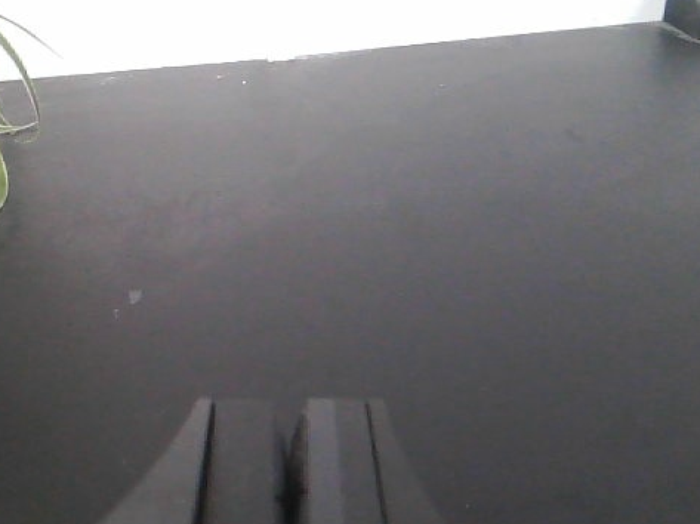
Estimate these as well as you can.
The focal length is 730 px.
Input: which one closer to camera, the spot at (610, 287) or the spot at (566, 440)?
Output: The spot at (566, 440).
Input: Please verify whether the lens is less than 20 in from the spot at (92, 30). Write 1 for yes and 0 for no.
Output: 0
Input: If I'm looking through this camera, how far away is the spot at (592, 34)?
Output: 31.8 in.
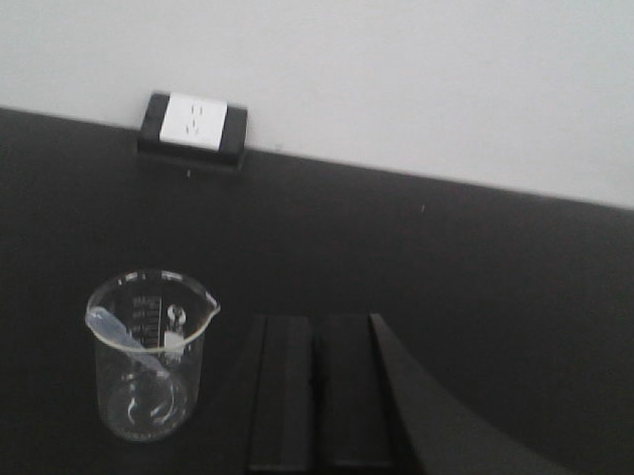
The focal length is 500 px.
Input: which one closer to camera, the spot at (21, 177) or the spot at (427, 101)?
Output: The spot at (21, 177).
Input: Please verify whether the lens is less than 6 in from the spot at (202, 307). Write 1 for yes and 0 for no.
Output: 0
Input: If I'm looking through this camera, how far away is the spot at (141, 204)?
Output: 23.7 in.
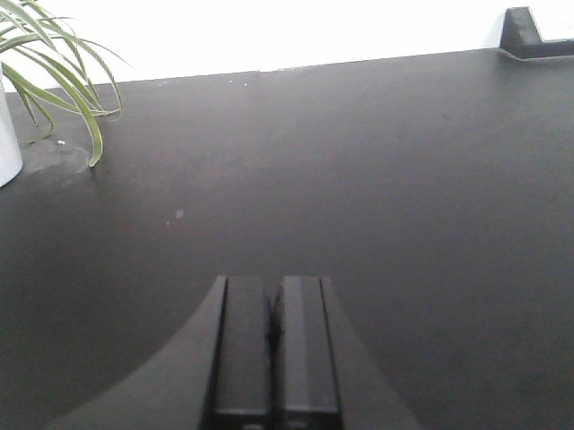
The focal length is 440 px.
Input: which one closer to camera, the spot at (418, 341) or the spot at (115, 193)?
Output: The spot at (418, 341).
Input: Please verify whether the lens is less than 14 in from the spot at (360, 159). Write 1 for yes and 0 for no.
Output: 0
Input: If I'm looking through this camera, how far away is the spot at (171, 176)?
Output: 19.6 in.
